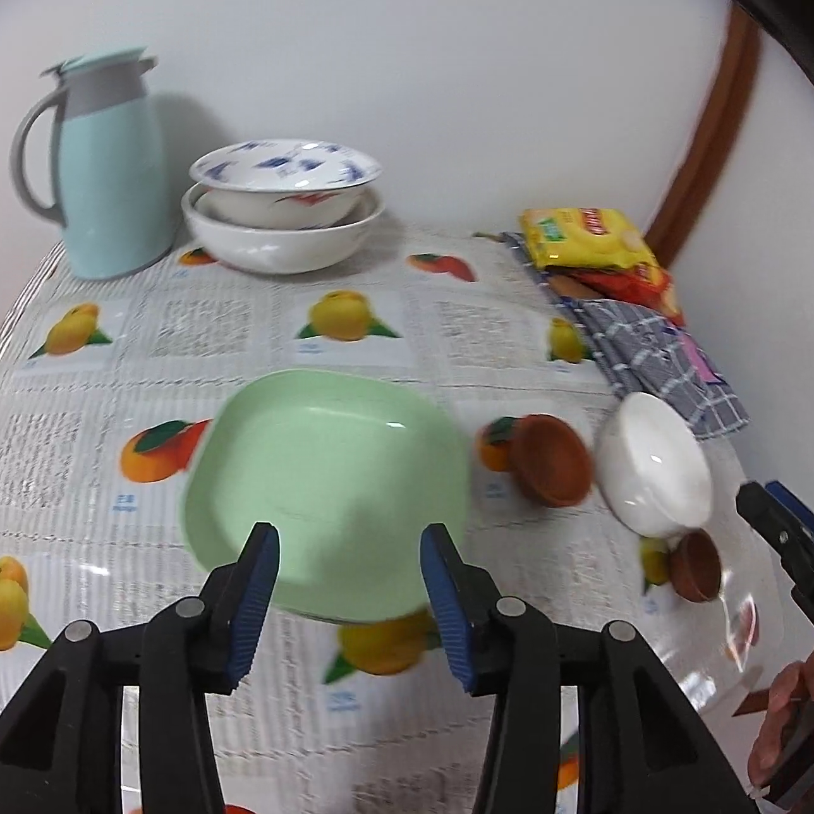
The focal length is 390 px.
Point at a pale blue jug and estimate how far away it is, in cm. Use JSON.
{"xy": [115, 210], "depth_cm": 26.8}
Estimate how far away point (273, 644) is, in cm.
18.2
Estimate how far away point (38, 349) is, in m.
0.258
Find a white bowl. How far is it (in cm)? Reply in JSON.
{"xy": [259, 250], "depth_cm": 28.9}
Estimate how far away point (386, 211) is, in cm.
46.1
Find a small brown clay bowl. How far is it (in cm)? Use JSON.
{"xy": [550, 459], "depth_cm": 25.9}
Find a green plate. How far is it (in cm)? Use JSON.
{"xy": [350, 464], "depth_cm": 23.6}
